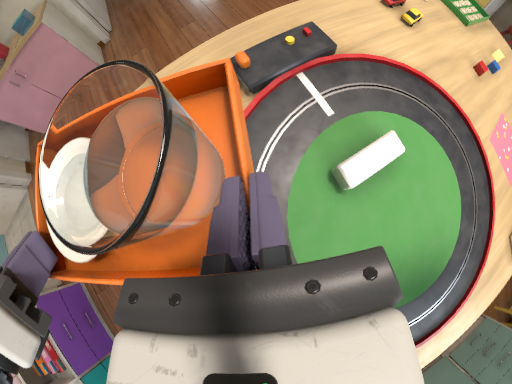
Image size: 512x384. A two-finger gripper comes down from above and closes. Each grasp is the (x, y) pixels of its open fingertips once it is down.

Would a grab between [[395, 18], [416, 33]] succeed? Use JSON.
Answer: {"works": false, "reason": "misses"}

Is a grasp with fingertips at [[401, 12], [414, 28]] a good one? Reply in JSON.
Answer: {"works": true}

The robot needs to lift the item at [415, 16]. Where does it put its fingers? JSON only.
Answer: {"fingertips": [[398, 10], [421, 27]]}

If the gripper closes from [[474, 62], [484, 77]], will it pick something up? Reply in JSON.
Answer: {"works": true}

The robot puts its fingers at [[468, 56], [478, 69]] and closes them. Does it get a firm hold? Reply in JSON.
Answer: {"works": false, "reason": "finger_hits_object"}

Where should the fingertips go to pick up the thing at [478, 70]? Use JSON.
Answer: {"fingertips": [[468, 58], [488, 79]]}

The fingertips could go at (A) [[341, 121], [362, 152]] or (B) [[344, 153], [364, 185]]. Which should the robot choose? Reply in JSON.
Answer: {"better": "B", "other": "finger_hits_object"}

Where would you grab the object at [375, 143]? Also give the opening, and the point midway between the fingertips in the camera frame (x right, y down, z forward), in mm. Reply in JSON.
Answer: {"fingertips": [[357, 144], [377, 177]], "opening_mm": 62, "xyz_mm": [179, -50, 323]}

